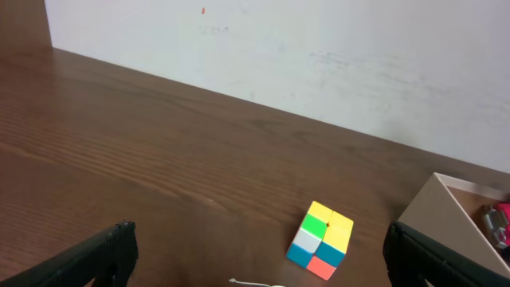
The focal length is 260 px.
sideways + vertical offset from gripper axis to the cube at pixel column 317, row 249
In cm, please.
6.2 centimetres to the right; 13.8 centimetres down.

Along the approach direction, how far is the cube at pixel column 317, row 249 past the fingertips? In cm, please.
About 11.6 centimetres.

